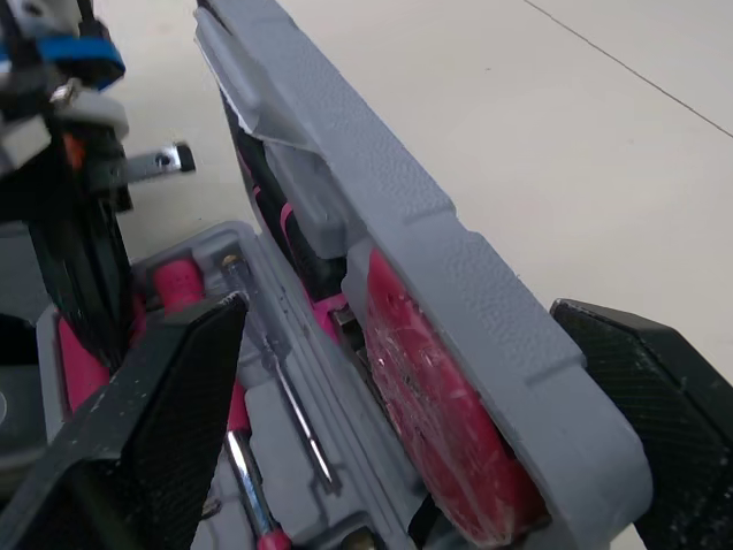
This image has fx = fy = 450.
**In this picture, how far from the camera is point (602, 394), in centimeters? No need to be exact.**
That's 7 centimeters.

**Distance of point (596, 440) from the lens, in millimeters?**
It's 63 millimeters away.

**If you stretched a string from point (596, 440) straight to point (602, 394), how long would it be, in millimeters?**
About 7 millimeters apart.

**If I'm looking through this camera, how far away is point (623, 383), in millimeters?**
Estimated at 69 millimeters.

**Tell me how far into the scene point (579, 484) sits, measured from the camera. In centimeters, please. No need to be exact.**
6 centimeters or so.

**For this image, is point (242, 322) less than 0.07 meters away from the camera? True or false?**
false

